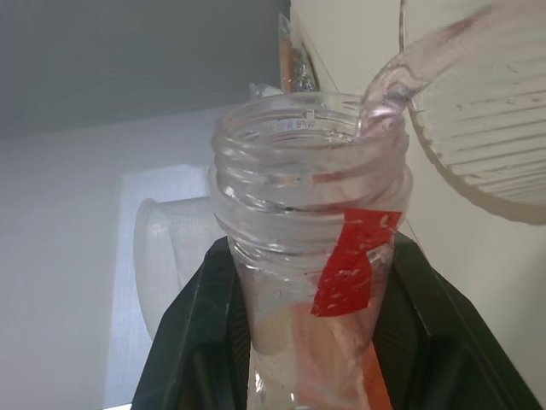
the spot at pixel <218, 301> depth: 0.061 meters
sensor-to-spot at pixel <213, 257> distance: 0.072 meters
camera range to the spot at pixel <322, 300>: 0.062 meters
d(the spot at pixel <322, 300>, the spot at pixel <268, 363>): 0.026 meters
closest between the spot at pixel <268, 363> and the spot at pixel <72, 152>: the spot at pixel <268, 363>
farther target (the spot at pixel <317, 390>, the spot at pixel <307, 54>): the spot at pixel <307, 54>
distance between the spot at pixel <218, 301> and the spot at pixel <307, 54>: 0.531 meters
